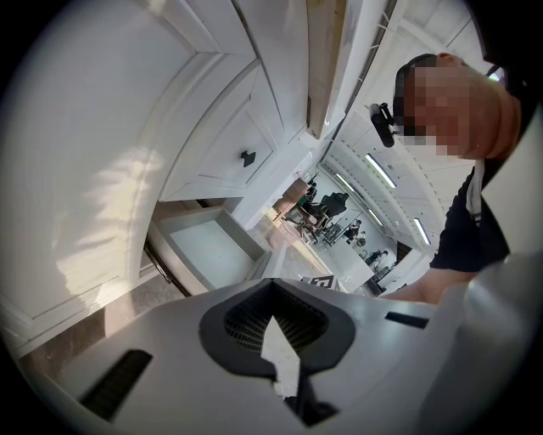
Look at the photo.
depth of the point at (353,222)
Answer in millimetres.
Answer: ~4888 mm
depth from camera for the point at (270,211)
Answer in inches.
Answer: ~83.0 in
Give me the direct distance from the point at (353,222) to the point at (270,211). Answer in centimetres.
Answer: ~444.0 cm
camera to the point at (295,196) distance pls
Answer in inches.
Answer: ~74.6 in
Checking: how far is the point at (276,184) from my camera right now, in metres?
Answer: ~0.914 m
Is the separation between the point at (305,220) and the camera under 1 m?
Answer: No
